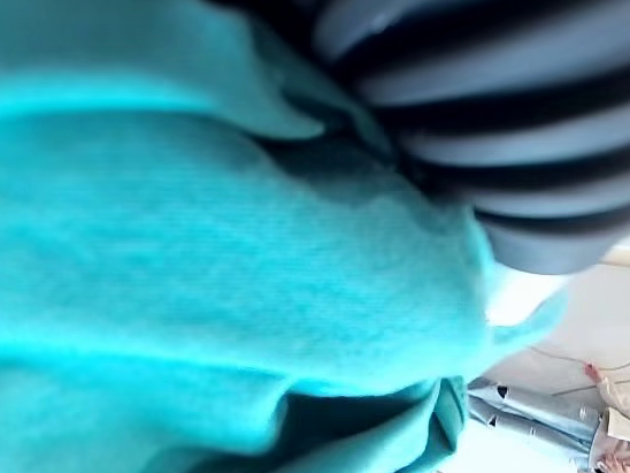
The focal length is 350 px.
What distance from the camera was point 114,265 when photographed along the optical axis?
5.9cm

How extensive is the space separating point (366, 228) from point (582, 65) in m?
0.040

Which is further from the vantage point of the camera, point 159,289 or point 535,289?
point 535,289

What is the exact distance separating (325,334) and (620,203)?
5.8 centimetres

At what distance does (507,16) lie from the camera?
4.9cm

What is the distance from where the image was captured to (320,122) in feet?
0.212

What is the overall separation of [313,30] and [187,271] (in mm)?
46

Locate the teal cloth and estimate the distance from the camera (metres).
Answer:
[174, 259], 0.060 metres

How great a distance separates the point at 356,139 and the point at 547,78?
0.102ft

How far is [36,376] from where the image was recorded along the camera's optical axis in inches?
2.45

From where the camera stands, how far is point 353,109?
6.5 cm

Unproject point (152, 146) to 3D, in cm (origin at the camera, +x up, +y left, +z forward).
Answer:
(1.4, 2.6, 5.8)

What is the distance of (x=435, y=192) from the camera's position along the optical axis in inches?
2.63

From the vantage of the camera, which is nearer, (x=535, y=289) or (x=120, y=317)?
(x=120, y=317)

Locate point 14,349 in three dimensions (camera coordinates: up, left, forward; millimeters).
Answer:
(-20, 53, 60)

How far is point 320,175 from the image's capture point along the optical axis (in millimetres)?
61

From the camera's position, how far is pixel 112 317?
0.060 m
